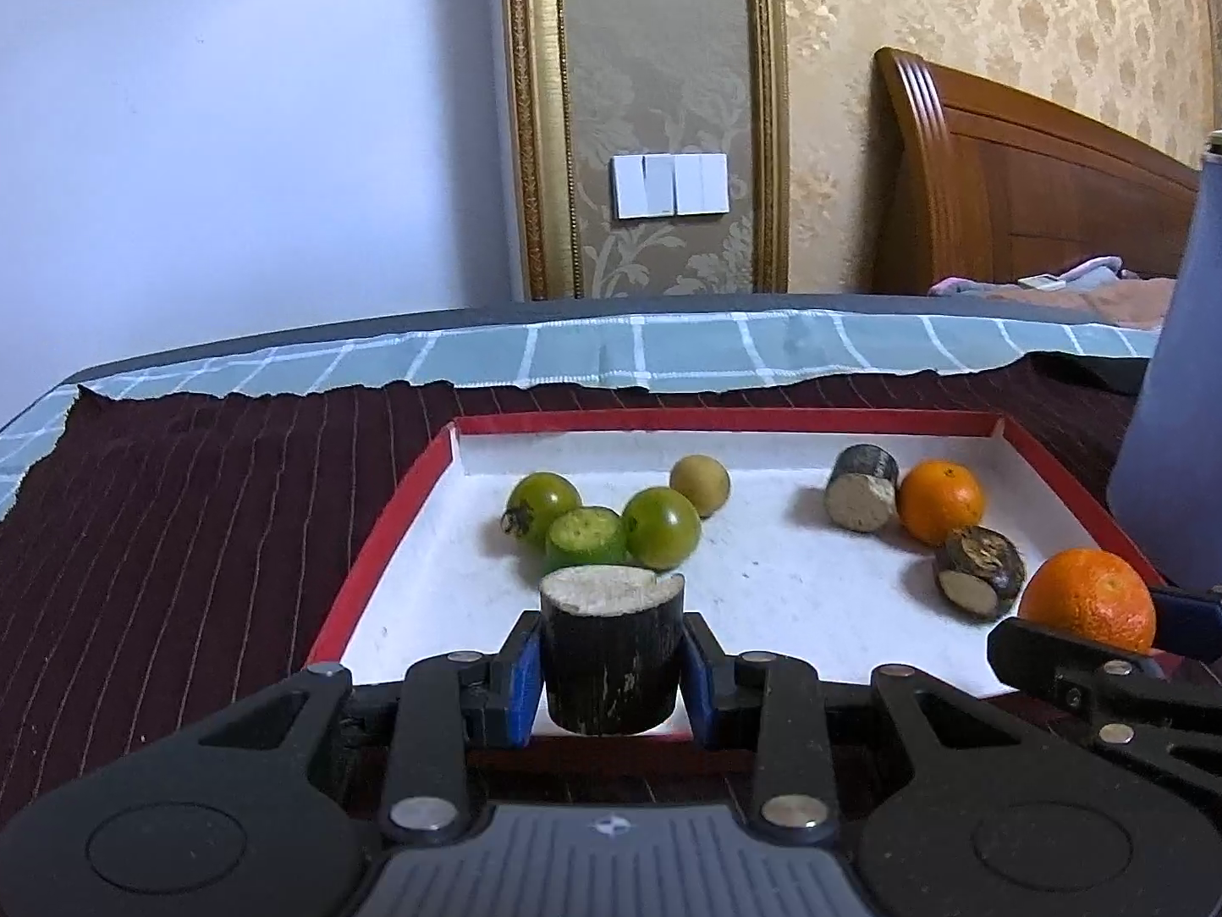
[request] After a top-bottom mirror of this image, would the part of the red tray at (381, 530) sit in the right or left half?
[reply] Left.
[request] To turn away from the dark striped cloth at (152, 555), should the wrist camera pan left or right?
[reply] Right.
